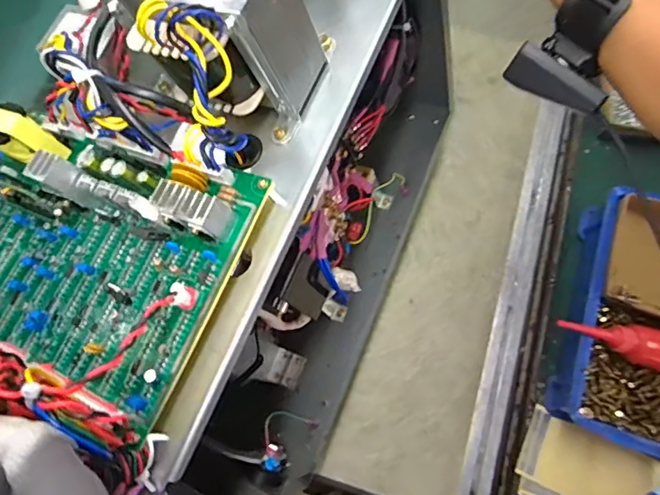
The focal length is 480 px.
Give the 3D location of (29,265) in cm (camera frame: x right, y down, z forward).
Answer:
(-21.1, 1.2, 33.7)

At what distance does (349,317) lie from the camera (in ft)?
1.94

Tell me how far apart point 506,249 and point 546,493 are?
0.31 m

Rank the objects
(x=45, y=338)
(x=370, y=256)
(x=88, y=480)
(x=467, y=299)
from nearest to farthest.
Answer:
(x=88, y=480) < (x=45, y=338) < (x=370, y=256) < (x=467, y=299)

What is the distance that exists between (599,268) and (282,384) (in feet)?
1.30

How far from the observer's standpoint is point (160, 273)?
1.005ft

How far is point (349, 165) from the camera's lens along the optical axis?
18.81 inches

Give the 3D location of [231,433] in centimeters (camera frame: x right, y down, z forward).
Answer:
(-10.7, 20.3, 53.4)

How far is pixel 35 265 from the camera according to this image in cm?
33.4

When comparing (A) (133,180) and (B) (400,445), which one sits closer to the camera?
(A) (133,180)

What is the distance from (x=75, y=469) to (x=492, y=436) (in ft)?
1.82

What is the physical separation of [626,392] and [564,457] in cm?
11.2

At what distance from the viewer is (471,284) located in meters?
0.67

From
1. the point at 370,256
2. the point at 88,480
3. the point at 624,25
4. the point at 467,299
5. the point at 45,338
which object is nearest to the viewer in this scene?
the point at 88,480

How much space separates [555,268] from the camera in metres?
0.65

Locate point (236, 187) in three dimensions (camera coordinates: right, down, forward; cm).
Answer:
(-6.1, -4.0, 31.1)

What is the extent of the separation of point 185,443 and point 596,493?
1.761ft

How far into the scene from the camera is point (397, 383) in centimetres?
63.7

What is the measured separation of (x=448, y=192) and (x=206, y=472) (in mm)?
471

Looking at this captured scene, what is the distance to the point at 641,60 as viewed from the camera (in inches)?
11.34

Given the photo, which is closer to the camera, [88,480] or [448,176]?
[88,480]

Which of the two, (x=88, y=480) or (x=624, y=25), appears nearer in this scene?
(x=88, y=480)

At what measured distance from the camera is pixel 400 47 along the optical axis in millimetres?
456
